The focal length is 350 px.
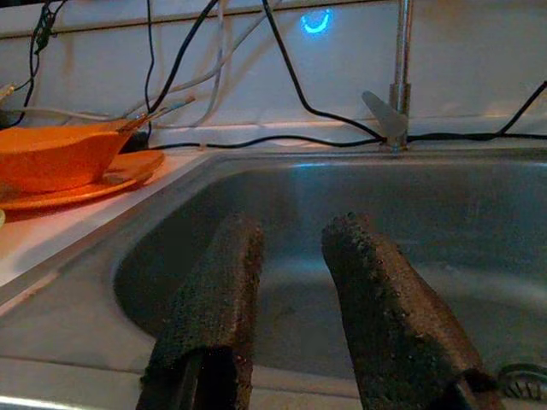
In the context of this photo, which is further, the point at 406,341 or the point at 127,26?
the point at 127,26

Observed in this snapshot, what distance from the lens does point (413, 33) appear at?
1.561 feet

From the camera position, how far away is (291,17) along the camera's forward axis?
494 millimetres

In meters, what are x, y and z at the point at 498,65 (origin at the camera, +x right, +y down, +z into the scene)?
(0.314, -0.186, 0.470)

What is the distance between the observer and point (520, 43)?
45.6 cm

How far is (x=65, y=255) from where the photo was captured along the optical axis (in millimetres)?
232

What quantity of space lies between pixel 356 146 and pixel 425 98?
0.122 meters

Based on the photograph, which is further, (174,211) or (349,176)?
(349,176)

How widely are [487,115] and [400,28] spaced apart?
0.632 ft

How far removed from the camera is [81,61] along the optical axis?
572 mm

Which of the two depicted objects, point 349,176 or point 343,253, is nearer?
point 343,253

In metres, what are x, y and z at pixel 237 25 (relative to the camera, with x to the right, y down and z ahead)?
(-0.053, -0.259, 0.505)

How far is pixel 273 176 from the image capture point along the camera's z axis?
46.6cm

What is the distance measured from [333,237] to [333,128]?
1.476 feet

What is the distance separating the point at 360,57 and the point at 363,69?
0.017 meters

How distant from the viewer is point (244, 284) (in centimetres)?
6.9

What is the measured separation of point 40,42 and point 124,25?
0.398 feet

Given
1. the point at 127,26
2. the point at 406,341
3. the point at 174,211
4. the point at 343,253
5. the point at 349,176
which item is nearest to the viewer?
the point at 406,341

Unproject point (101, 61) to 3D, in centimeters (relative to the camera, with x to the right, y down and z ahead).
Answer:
(-28.7, -22.9, 56.5)

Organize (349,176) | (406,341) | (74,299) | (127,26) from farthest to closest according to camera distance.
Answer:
(127,26), (349,176), (74,299), (406,341)

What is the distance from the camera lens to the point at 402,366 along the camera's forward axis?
0.062 metres

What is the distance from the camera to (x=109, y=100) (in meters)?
0.581

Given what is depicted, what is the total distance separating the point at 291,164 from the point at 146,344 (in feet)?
1.142
